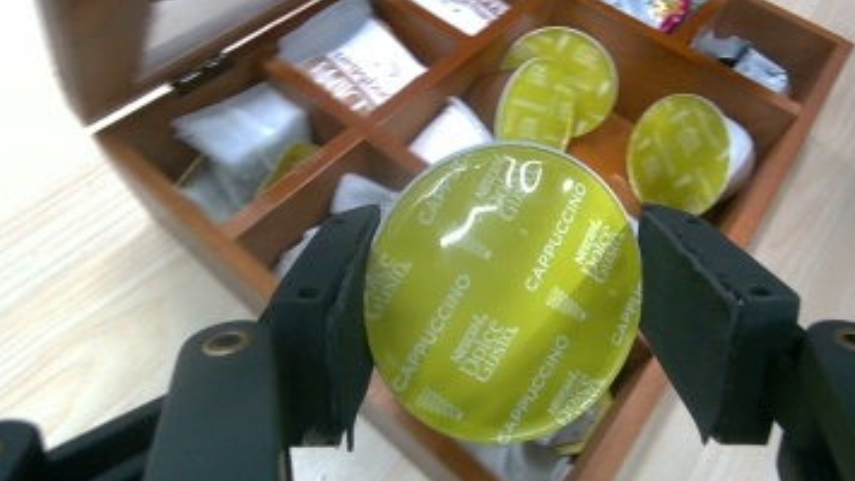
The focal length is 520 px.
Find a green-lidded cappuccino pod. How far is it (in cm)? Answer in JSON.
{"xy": [504, 287], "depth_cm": 8.3}
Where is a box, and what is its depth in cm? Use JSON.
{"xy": [143, 75], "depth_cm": 16.7}
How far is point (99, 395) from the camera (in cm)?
18.2
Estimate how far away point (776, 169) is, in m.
0.195
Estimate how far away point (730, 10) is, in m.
0.263
